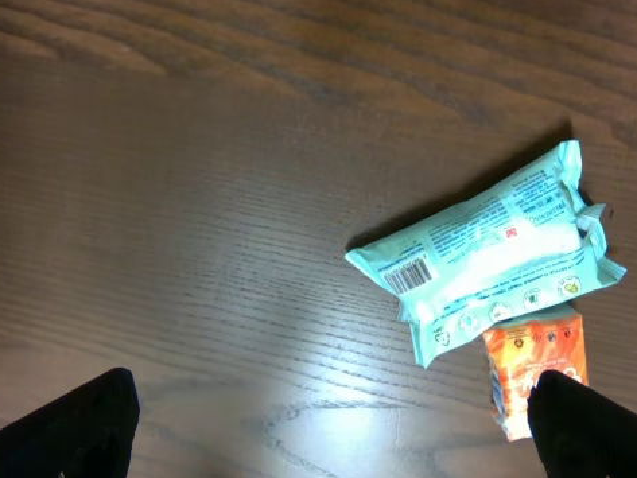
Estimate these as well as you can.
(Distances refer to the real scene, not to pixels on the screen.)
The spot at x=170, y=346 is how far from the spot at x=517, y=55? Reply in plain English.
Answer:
The vector from the spot at x=517, y=55 to the spot at x=170, y=346 has a length of 26.5 cm.
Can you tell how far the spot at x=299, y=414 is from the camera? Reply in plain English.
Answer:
The depth at the spot at x=299, y=414 is 29.1 cm.
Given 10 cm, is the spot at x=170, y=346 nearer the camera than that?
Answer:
no
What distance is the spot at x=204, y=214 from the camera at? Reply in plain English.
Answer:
The camera sees the spot at x=204, y=214 at a depth of 25.8 cm.
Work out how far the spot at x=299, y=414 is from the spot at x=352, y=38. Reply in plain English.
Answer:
The spot at x=352, y=38 lies at a distance from the spot at x=299, y=414 of about 23.2 cm.
